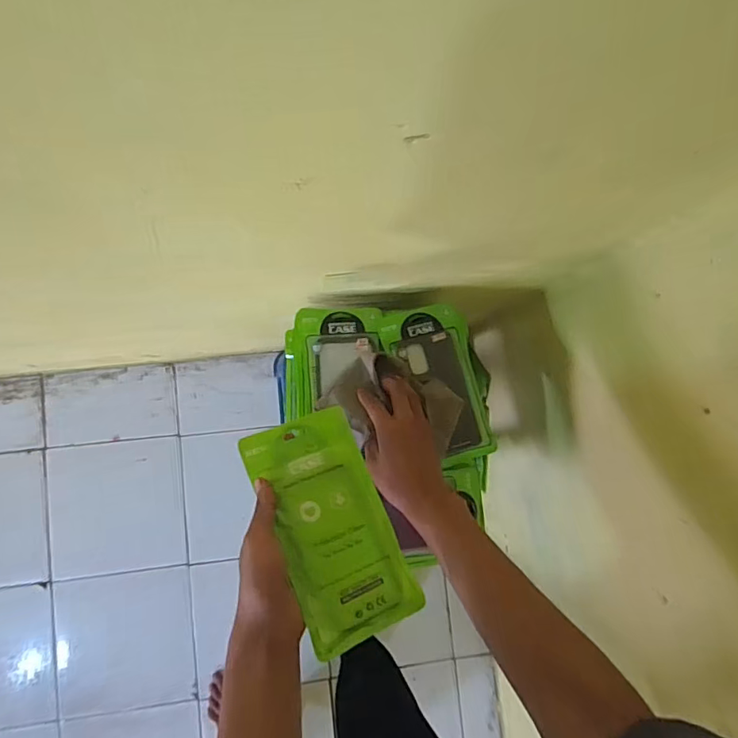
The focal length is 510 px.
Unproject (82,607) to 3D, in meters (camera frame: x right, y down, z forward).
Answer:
(-0.690, 0.573, 1.230)

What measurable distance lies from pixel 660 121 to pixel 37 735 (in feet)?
5.392

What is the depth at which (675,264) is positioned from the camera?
51.4 centimetres

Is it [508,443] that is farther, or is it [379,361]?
[508,443]

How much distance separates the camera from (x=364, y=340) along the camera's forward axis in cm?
67.8

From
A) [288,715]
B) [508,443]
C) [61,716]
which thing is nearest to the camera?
[288,715]

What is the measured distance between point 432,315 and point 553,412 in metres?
0.280

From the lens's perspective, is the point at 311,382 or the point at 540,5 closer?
the point at 540,5

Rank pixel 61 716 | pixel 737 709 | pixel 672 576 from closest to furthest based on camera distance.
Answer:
1. pixel 737 709
2. pixel 672 576
3. pixel 61 716

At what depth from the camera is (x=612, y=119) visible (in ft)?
1.705

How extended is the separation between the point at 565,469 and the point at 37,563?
3.902ft

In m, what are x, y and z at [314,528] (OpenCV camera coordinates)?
(-0.052, 0.152, 0.487)

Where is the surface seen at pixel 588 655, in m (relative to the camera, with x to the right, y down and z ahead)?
(0.177, 0.231, 0.412)

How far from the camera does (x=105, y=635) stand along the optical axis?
126.3cm

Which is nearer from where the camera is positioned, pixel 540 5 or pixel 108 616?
pixel 540 5

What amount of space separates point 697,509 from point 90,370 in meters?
1.233

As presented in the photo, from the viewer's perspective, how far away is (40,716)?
1.174 metres

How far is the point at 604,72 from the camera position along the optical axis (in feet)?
1.660

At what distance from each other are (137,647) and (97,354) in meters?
0.750

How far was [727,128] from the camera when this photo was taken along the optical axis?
1.404 ft

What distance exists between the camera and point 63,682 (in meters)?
1.200

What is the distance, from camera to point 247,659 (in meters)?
0.413

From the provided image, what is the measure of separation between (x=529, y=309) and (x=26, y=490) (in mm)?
1194
